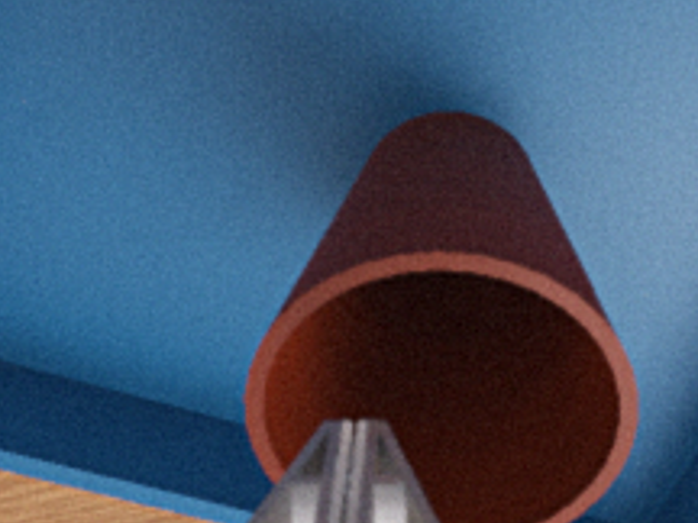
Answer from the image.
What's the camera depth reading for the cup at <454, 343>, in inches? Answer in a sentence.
In camera coordinates, the cup at <454, 343> has a depth of 7.6 inches.

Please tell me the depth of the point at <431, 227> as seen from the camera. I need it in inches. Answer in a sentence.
The point at <431, 227> has a depth from the camera of 5.1 inches.

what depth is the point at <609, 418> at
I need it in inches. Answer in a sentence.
The z-distance from the camera to the point at <609, 418> is 5.5 inches.

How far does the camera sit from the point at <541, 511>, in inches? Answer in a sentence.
Relative to the camera, the point at <541, 511> sits at a depth of 5.9 inches.

